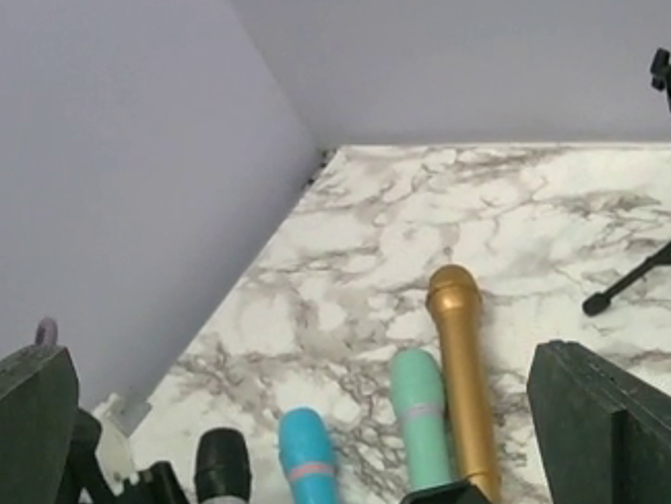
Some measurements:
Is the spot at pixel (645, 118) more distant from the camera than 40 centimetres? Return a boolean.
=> True
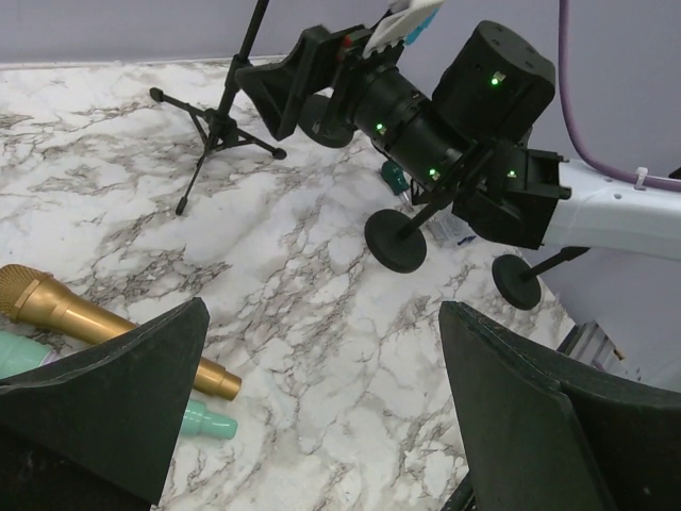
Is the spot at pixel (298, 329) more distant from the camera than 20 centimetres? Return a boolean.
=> True
